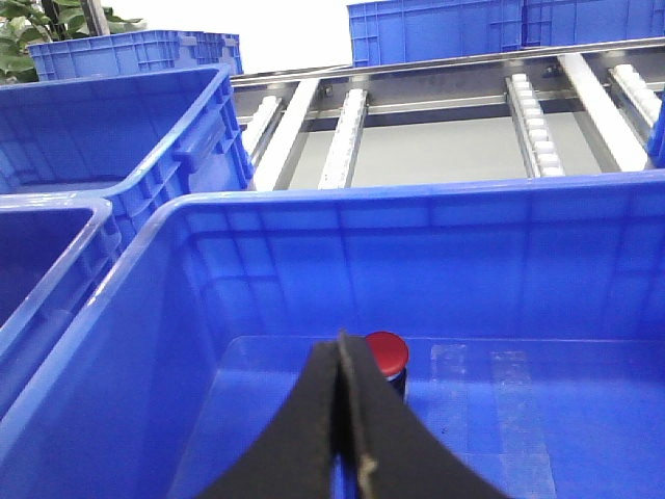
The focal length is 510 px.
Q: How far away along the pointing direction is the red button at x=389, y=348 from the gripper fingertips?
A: Approximately 21.4 cm
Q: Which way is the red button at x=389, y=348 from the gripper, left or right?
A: Right
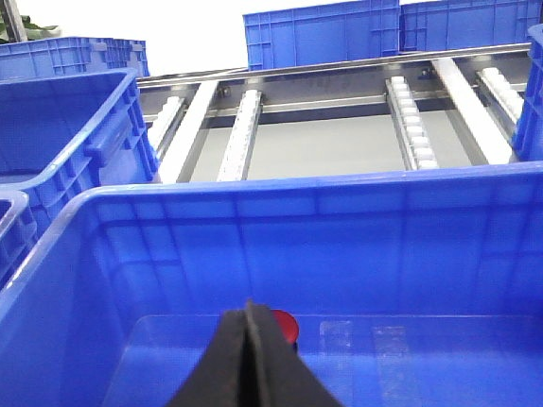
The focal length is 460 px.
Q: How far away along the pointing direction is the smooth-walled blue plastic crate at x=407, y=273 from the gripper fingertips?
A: Approximately 26.6 cm
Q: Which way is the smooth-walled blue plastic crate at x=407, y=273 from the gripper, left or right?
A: Right
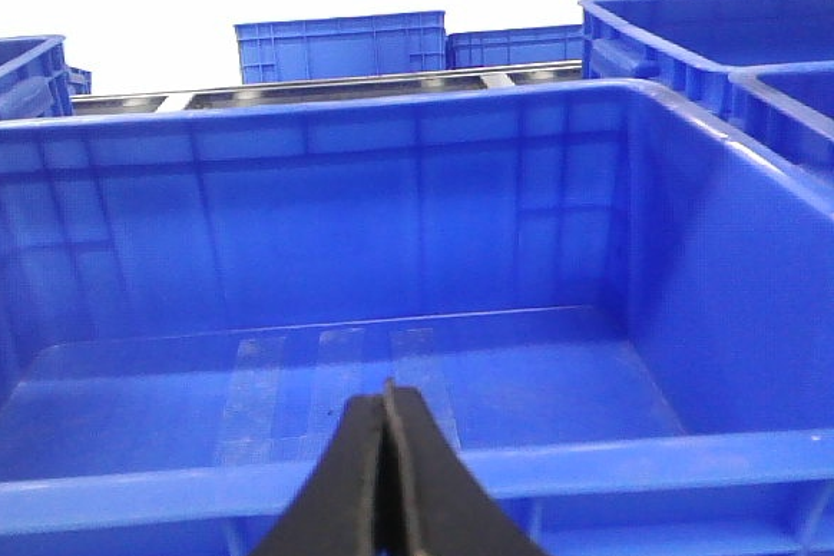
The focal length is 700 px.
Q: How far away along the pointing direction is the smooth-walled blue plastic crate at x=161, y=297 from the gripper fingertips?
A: Approximately 33.7 cm
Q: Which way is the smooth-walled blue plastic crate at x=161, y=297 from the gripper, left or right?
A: Left
